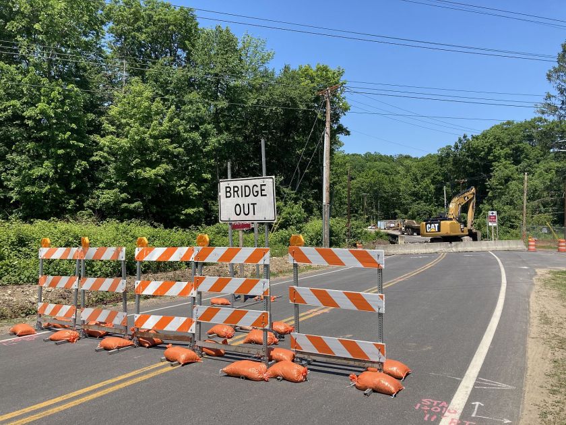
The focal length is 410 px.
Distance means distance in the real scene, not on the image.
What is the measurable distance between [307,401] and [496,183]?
269 feet

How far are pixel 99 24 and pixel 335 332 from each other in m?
37.1

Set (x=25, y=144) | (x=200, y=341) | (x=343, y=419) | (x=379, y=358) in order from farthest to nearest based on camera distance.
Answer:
1. (x=25, y=144)
2. (x=200, y=341)
3. (x=379, y=358)
4. (x=343, y=419)

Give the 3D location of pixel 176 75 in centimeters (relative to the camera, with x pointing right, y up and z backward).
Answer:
(-883, 1136, -3453)

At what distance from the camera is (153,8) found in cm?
3909

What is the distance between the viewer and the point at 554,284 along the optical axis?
14070 mm

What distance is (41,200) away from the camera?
90.0ft

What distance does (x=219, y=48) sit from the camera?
36750 millimetres

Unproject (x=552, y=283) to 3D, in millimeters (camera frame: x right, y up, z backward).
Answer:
(9262, -2446, -14273)

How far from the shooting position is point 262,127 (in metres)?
43.6

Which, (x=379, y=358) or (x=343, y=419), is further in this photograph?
(x=379, y=358)

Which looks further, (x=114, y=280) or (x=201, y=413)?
(x=114, y=280)

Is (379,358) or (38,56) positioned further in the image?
(38,56)

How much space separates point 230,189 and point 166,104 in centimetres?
2852

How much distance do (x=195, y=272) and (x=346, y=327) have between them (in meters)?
3.16

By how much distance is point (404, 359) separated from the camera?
19.9ft

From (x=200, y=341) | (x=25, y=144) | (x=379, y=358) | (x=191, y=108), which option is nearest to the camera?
(x=379, y=358)

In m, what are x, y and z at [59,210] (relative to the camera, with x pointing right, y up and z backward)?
(-15.63, 0.17, -29.03)

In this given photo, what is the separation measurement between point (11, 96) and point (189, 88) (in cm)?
1350

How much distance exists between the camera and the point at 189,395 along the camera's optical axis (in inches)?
189

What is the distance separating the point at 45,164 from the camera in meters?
26.7

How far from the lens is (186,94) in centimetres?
3541

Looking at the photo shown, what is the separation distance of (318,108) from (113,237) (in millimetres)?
31279
